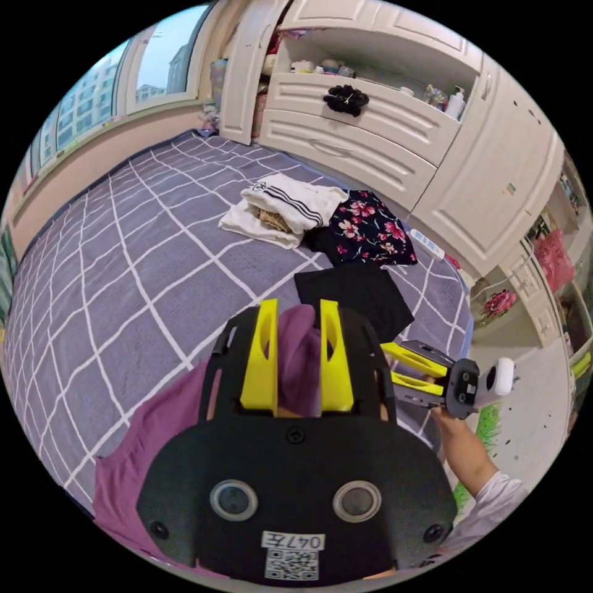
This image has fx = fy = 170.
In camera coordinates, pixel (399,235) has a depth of 54cm.
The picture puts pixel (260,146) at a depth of 83cm.
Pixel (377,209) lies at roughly 56cm from the camera.
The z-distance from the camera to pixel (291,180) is 47cm.
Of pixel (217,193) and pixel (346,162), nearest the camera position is pixel (217,193).
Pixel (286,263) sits 44cm from the camera.
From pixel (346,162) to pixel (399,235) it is 47cm.
